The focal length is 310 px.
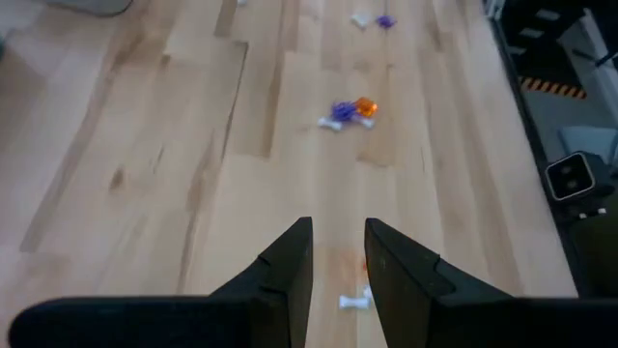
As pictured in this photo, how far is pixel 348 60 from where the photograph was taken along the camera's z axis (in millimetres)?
394

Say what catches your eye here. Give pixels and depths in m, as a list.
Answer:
- white trinket (353, 300): 0.262 m

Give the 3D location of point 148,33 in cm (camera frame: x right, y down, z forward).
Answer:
(-18.4, -16.1, 34.8)

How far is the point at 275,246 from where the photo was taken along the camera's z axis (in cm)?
8.1

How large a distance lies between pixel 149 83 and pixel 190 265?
19.4 cm

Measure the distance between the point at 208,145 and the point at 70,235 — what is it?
5.14 inches

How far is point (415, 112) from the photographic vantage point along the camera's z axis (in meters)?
0.377

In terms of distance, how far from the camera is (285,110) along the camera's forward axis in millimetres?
338

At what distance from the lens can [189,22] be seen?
0.369 meters

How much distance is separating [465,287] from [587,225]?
14.93 inches

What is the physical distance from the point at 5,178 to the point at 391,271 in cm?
31.9

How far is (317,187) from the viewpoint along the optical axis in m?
0.304

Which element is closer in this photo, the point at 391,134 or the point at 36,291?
the point at 36,291

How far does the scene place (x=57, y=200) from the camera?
9.87 inches

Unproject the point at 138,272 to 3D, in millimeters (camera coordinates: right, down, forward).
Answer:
(-134, 73, 239)

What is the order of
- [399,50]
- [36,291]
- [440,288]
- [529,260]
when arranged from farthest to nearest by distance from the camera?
[399,50]
[529,260]
[36,291]
[440,288]

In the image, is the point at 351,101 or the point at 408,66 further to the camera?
the point at 408,66

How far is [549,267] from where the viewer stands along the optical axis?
315 mm
